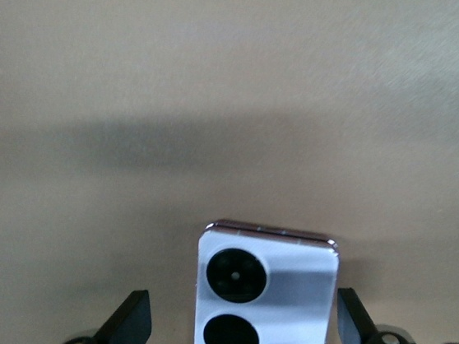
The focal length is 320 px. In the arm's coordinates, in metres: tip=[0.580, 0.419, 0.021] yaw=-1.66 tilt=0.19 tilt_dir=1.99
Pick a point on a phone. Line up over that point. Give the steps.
Phone: at (265, 305)
Going straight down, the gripper lands at: (245, 291)
Gap right in the picture ≈ 0.010 m
Gap up in the picture ≈ -0.008 m
Picture right, in the arm's axes = (cos(yaw), sin(yaw)) = (cos(-1.66), sin(-1.66)) = (-0.089, -0.996)
Picture up, in the arm's axes = (-sin(yaw), cos(yaw)) = (0.996, -0.089)
Move = gap right × picture right + gap up × picture up = 0.010 × (-0.089, -0.996) + (-0.008) × (0.996, -0.089) = (-0.009, -0.009) m
New position = tip + move = (0.580, 0.419) + (-0.009, -0.009) = (0.571, 0.410) m
Length of the move = √((-0.009)² + (-0.009)²) = 0.013 m
Lined up before moving (within 0.02 m)? 0.013 < 0.02, so yes
